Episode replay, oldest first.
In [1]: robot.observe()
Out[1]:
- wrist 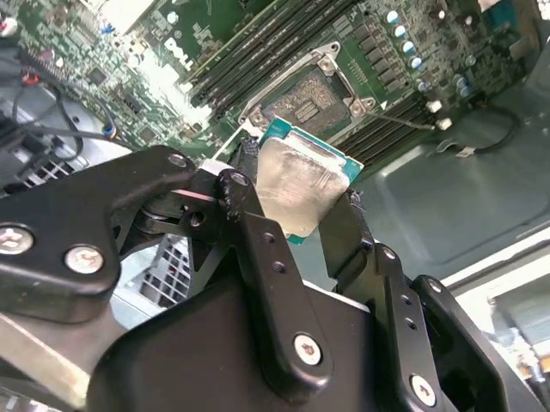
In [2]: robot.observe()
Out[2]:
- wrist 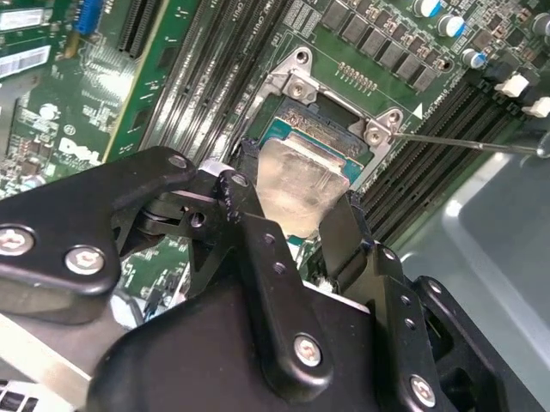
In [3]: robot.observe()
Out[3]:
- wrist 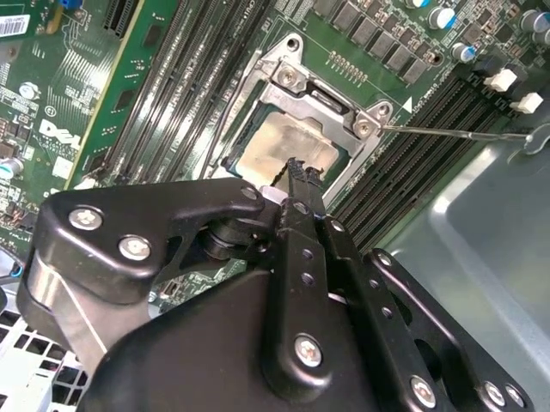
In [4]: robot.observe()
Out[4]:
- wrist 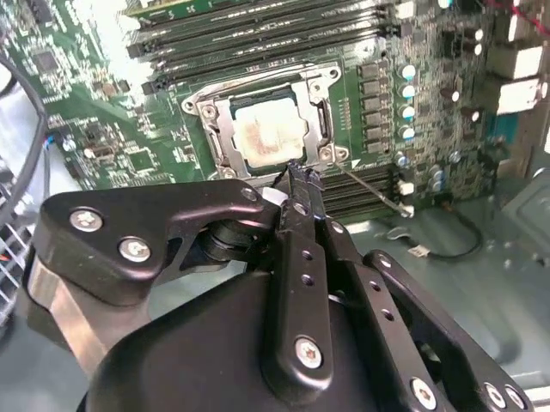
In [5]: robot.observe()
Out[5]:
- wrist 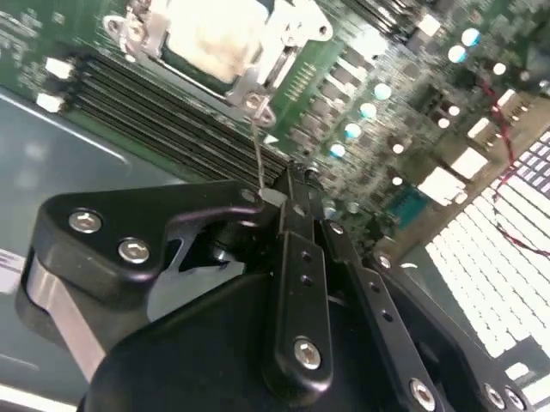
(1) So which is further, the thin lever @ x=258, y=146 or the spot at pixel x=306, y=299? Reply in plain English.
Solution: Of the thin lever @ x=258, y=146 and the spot at pixel x=306, y=299, the more remote from the camera is the thin lever @ x=258, y=146.
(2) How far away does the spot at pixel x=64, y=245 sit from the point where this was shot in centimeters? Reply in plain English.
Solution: The camera sees the spot at pixel x=64, y=245 at a depth of 6.4 cm.
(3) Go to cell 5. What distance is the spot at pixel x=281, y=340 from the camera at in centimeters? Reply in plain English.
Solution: The camera sees the spot at pixel x=281, y=340 at a depth of 6.2 cm.
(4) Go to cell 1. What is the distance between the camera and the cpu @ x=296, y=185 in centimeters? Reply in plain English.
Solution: The cpu @ x=296, y=185 appears at a camera distance of 14.7 cm.
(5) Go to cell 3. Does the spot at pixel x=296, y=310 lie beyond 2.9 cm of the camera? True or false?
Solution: True.
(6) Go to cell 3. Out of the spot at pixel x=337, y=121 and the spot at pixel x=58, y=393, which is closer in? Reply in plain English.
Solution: Between the spot at pixel x=337, y=121 and the spot at pixel x=58, y=393, the lens is nearest to the spot at pixel x=337, y=121.
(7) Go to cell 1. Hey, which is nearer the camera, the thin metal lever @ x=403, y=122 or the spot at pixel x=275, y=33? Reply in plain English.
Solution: The thin metal lever @ x=403, y=122 and the spot at pixel x=275, y=33 differ in depth, and the closer of them is the spot at pixel x=275, y=33.
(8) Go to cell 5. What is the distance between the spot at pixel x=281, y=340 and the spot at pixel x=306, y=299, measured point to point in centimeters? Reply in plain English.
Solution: The estimated distance from the spot at pixel x=306, y=299 to the spot at pixel x=281, y=340 is 1.5 cm.
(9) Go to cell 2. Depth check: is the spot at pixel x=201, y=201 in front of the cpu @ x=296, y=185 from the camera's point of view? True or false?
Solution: True.
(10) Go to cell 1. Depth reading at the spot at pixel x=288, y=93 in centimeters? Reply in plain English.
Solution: The distance from the camera to the spot at pixel x=288, y=93 comes out to 28.1 cm.
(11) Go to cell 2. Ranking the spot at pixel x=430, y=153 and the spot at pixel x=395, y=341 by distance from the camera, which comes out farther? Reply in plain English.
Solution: Depth comparison of the spot at pixel x=430, y=153 and the spot at pixel x=395, y=341: the farther is the spot at pixel x=430, y=153.
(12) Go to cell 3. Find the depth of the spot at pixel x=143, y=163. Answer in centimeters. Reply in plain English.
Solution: The distance from the camera to the spot at pixel x=143, y=163 comes out to 17.7 cm.
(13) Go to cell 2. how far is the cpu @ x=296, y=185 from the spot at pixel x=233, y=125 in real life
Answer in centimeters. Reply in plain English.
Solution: The cpu @ x=296, y=185 lies at a distance from the spot at pixel x=233, y=125 of about 5.0 cm.
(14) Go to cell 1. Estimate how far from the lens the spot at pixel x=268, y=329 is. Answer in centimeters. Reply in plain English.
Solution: The distance between the lens and the spot at pixel x=268, y=329 is 6.3 cm.
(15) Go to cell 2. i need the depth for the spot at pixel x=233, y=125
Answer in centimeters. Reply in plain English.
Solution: The image puts the spot at pixel x=233, y=125 at a depth of 17.1 cm.
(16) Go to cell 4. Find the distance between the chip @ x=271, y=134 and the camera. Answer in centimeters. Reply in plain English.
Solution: The image puts the chip @ x=271, y=134 at a depth of 22.4 cm.
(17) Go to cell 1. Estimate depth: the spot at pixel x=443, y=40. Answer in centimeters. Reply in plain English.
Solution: From the look of it, the spot at pixel x=443, y=40 is 26.4 cm from the camera.
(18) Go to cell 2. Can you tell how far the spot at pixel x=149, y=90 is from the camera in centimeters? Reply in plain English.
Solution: From where the picture was taken, the spot at pixel x=149, y=90 is about 14.3 cm away.
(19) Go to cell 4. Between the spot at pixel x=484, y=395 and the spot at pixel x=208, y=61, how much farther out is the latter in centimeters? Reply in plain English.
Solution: With the spot at pixel x=484, y=395 set to zero depth, the spot at pixel x=208, y=61 sits at 12.8 cm.
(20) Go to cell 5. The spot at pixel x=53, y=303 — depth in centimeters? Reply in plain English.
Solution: The image puts the spot at pixel x=53, y=303 at a depth of 6.9 cm.
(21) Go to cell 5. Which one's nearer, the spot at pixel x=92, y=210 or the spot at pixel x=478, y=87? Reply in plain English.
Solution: Looking at the spot at pixel x=92, y=210 and the spot at pixel x=478, y=87, what sits nearer the lens is the spot at pixel x=92, y=210.
